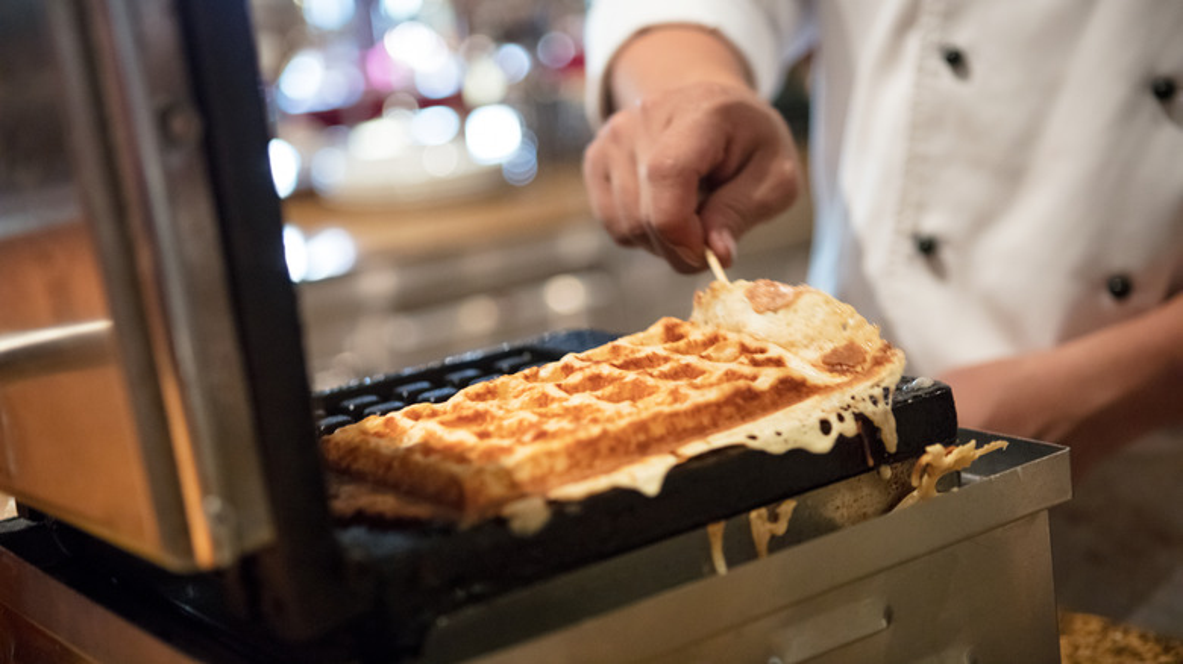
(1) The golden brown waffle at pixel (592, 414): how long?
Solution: 215 mm.
